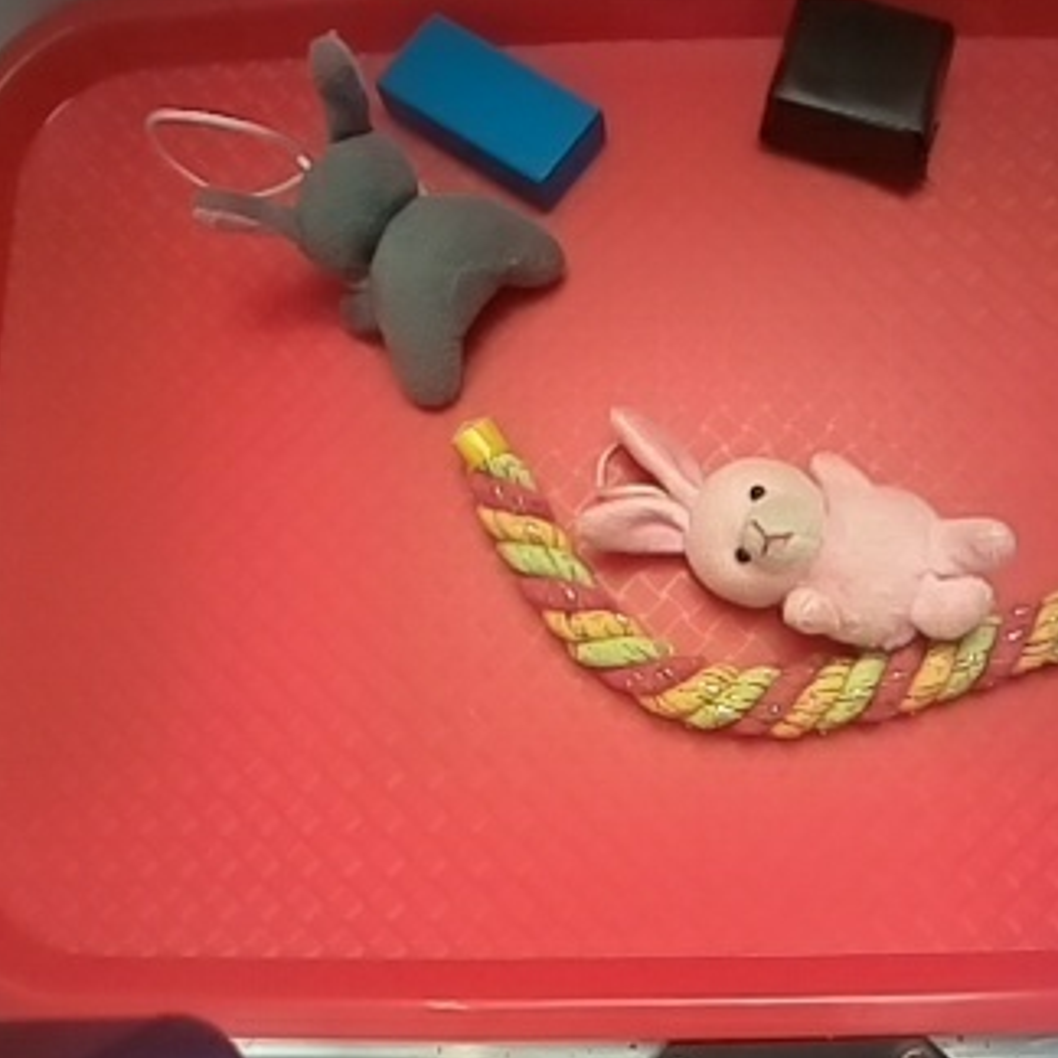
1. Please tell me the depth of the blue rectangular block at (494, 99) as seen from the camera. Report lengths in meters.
~0.320 m
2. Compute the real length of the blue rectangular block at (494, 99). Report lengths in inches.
~2.7 in
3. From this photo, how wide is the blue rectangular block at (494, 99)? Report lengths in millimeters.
~36 mm
